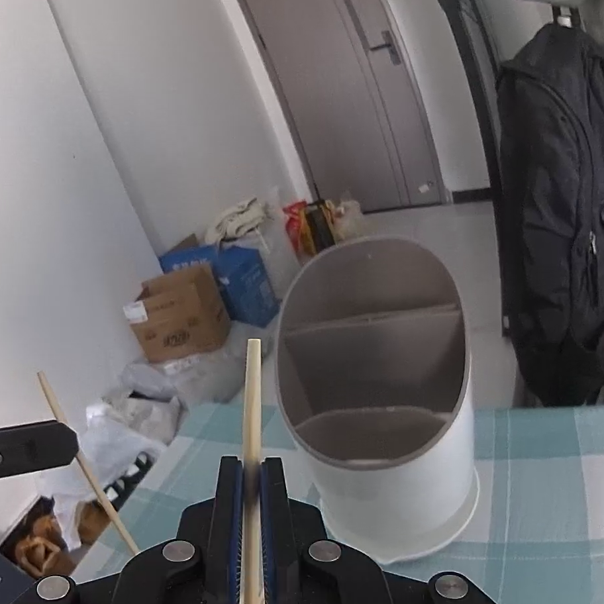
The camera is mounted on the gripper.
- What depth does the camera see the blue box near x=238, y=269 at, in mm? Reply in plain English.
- From the viewpoint of this photo, the blue box near x=238, y=269 is 1377 millimeters away.
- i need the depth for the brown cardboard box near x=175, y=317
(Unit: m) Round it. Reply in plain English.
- Looking through the camera, the brown cardboard box near x=175, y=317 is about 1.18 meters away.
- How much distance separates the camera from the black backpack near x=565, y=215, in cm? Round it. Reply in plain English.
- From the lens, the black backpack near x=565, y=215 is about 29 centimeters away.
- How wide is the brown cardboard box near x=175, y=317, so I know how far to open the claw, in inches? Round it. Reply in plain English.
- The span of the brown cardboard box near x=175, y=317 from edge to edge is 11 inches.
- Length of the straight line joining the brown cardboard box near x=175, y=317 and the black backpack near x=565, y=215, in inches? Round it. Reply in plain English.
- The estimated distance from the black backpack near x=565, y=215 to the brown cardboard box near x=175, y=317 is 41 inches.
